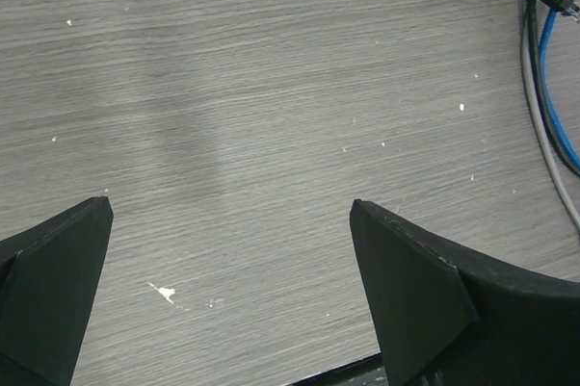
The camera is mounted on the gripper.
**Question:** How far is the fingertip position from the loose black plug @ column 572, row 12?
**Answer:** 0.375 meters.

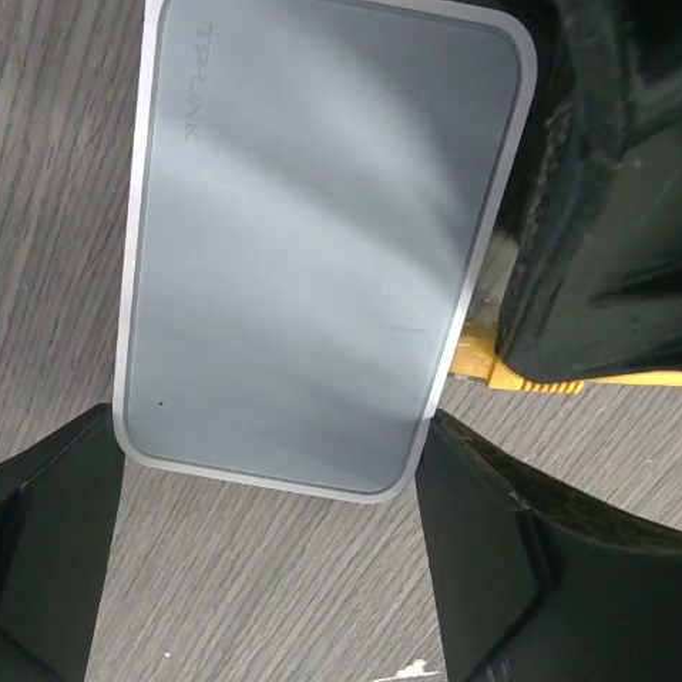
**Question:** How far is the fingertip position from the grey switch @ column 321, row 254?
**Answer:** 0.048 meters.

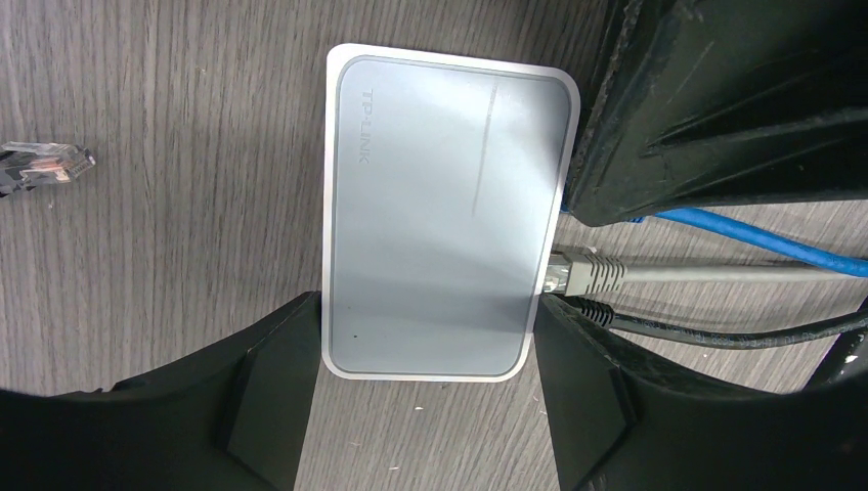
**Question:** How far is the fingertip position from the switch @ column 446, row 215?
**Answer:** 0.035 meters.

